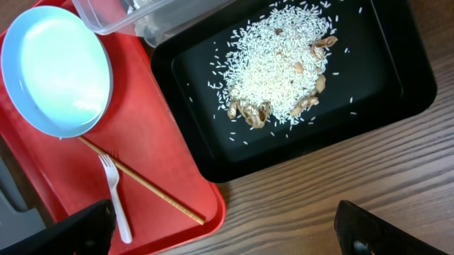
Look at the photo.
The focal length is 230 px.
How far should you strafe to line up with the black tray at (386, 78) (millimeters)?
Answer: It comes to 187 millimeters to the right.
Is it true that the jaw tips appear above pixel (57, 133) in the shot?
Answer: Nope.
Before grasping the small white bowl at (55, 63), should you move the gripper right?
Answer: Nope.
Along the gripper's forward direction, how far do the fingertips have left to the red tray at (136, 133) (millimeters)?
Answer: I'd say 237 millimeters.
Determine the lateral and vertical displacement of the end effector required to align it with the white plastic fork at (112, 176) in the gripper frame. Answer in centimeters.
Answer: It's 18 centimeters to the left and 15 centimeters down.
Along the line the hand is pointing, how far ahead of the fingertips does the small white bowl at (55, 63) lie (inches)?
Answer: Approx. 11 inches.
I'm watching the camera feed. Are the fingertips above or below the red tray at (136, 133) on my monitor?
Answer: In the 2D image, the fingertips are below the red tray at (136, 133).
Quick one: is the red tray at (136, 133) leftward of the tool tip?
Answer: Yep.
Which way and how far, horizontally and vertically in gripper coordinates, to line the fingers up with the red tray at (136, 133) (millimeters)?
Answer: The alignment correction needed for the red tray at (136, 133) in the gripper's own frame is 134 millimeters to the left and 81 millimeters down.
